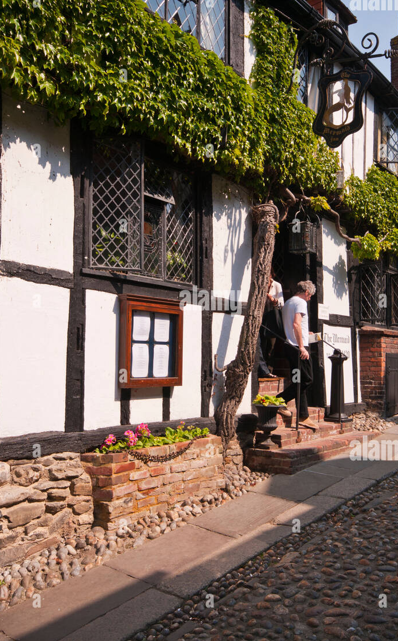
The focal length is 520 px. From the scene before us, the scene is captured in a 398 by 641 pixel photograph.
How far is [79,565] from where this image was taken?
12.8ft

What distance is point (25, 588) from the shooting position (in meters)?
3.65

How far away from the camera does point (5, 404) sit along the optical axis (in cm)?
407

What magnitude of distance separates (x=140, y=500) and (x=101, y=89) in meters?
3.61

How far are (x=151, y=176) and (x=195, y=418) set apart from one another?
270 centimetres

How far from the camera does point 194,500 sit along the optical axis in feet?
16.3

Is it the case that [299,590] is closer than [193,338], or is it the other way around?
[299,590]

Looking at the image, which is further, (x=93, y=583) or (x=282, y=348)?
(x=282, y=348)

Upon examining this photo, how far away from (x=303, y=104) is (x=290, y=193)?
1364 mm

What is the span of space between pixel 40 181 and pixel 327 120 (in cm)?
462

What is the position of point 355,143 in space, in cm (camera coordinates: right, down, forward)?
(281, -317, 929)

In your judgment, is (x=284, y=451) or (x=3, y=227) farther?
(x=284, y=451)

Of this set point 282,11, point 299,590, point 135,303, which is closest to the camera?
point 299,590

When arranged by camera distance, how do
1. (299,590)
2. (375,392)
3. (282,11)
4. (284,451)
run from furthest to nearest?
(375,392) > (282,11) > (284,451) > (299,590)

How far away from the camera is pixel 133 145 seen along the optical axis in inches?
208

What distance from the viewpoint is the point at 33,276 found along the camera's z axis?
4.32 meters

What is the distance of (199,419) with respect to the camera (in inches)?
230

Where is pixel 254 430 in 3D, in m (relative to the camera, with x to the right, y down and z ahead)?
(0.69, 1.39, 6.48)

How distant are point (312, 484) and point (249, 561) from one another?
175cm

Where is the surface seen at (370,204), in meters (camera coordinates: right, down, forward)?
(3.01, -2.03, 9.05)

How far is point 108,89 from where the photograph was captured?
15.1 feet

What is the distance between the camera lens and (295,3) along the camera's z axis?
738 centimetres

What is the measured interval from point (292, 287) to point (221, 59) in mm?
3434
